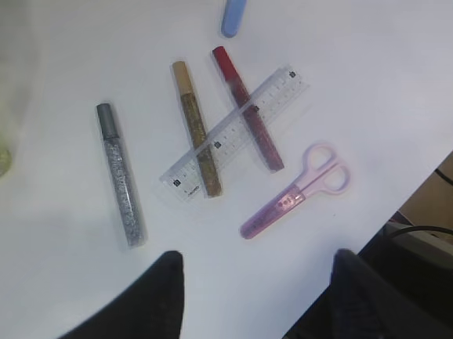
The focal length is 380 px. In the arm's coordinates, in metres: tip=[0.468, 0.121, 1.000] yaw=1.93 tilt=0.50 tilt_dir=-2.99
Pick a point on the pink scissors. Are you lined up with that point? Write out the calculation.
Pink scissors: pixel (310, 183)
Where the gripper would land: (225, 239)
Offset right in the picture ≈ 0.081 m
Offset up in the picture ≈ 0.054 m
Picture right, in the arm's axes = (cos(yaw), sin(yaw)) = (cos(1.93), sin(1.93)) = (-0.352, 0.936)
Picture up, in the arm's axes = (-sin(yaw), cos(yaw)) = (-0.936, -0.352)
Move = offset right × picture right + offset up × picture up = 0.081 × (-0.352, 0.936) + 0.054 × (-0.936, -0.352) = (-0.079, 0.057) m
Target = tip + move = (0.468, 0.121) + (-0.079, 0.057) = (0.389, 0.178) m
Distance to move = √((-0.079)² + 0.057²) = 0.097 m
Lined up (within 0.02 m)? 0.097 ≥ 0.02, so no
